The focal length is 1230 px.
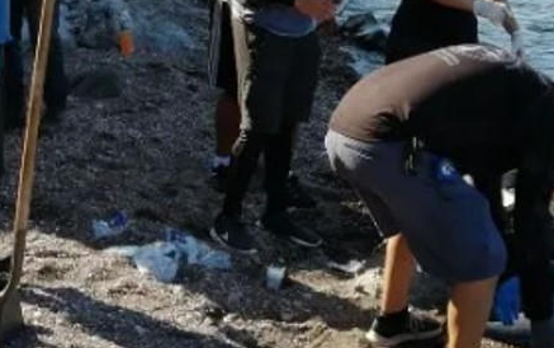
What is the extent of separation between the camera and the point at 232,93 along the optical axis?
7.45 metres

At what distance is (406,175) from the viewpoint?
5.03 m

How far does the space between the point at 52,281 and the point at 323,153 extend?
3548 mm

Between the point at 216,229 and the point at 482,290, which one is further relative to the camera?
the point at 216,229

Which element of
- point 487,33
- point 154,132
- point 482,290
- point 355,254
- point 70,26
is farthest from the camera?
point 487,33

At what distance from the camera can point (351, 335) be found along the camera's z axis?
20.5 ft

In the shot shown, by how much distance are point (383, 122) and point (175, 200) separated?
3020 millimetres

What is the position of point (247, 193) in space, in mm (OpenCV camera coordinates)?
(-191, 129, 8153)

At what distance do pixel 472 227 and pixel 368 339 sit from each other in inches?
51.6

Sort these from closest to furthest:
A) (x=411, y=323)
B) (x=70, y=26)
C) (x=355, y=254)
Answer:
(x=411, y=323), (x=355, y=254), (x=70, y=26)

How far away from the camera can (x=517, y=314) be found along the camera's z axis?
21.1ft

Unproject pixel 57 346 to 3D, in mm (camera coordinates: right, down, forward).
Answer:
(-978, 767, 5568)

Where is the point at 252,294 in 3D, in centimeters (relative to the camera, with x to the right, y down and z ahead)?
(-13, 64, 661)

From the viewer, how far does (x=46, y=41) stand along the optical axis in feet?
18.5

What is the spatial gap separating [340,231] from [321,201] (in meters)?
0.59

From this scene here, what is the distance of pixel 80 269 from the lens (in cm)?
645

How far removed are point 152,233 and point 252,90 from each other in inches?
42.3

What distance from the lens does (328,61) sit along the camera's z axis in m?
13.6

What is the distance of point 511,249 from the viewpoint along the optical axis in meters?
5.24

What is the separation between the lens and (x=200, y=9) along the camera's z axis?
14.5 meters

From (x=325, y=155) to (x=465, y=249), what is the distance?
4.33 meters

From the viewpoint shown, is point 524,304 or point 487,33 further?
point 487,33

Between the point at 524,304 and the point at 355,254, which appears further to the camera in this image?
the point at 355,254
